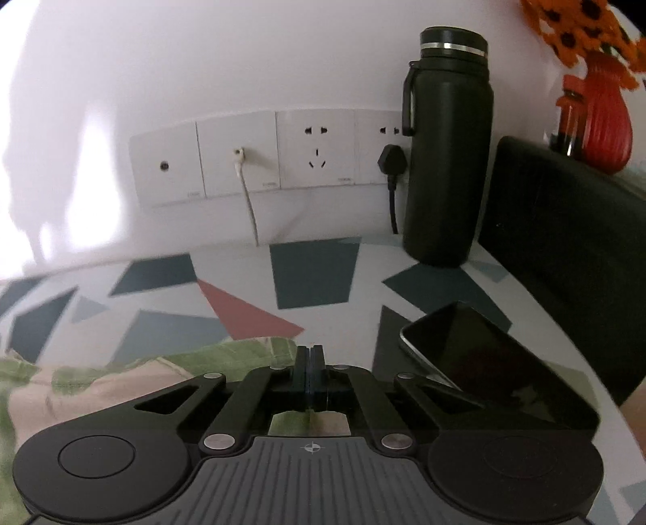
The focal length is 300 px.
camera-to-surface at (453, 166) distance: 25.7cm
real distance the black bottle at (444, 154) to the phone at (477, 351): 18.5cm
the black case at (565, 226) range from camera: 22.2cm
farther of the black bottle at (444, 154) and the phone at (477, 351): The black bottle
